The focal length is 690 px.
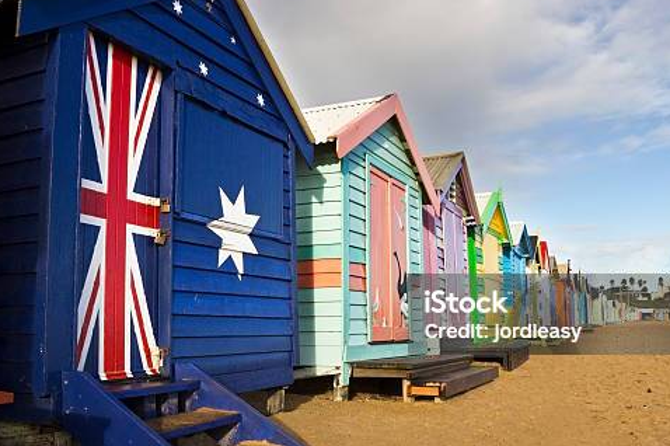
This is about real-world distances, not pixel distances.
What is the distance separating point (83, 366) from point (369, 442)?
290cm

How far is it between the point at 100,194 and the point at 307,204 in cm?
441

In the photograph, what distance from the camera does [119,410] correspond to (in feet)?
13.7

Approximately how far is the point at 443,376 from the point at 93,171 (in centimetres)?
658

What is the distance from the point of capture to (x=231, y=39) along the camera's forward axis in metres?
6.99

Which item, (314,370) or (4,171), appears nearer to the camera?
(4,171)

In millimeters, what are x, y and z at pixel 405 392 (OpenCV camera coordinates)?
(962, 2298, 9442)

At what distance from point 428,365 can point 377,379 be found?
88cm

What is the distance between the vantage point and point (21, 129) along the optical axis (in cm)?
480

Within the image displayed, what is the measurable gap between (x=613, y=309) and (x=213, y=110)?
2699 inches

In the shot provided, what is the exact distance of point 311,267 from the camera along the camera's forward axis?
9.33 meters

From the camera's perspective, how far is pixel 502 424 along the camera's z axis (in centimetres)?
802

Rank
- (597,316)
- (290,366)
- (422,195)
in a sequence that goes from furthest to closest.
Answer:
(597,316) > (422,195) > (290,366)

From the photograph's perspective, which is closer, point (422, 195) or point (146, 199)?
point (146, 199)

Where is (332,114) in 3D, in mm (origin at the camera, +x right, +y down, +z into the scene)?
(-33, -1650, 10506)

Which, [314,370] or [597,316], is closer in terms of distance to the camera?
[314,370]

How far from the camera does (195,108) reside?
6314 mm

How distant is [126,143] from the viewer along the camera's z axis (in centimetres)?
556

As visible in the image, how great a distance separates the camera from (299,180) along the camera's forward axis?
9.49 m

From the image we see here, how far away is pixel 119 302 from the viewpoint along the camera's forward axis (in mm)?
5369

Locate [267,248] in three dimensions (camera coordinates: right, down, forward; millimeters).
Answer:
(-725, 276, 7380)

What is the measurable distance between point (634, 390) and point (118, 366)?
9299 millimetres

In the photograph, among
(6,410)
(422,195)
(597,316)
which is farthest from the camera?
(597,316)
